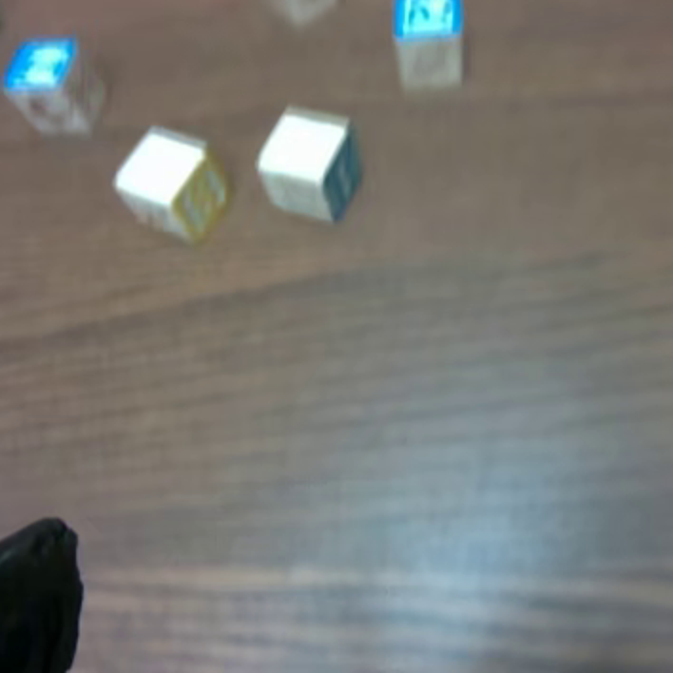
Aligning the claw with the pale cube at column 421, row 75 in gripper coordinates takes 0.8 centimetres to the right and 5.9 centimetres up.
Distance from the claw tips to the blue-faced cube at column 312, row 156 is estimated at 19.7 centimetres.
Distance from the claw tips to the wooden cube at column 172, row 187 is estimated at 20.9 centimetres.
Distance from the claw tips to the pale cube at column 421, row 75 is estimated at 25.9 centimetres.
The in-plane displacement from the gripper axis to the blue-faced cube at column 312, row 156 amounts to 3.8 centimetres to the left and 3.0 centimetres up.
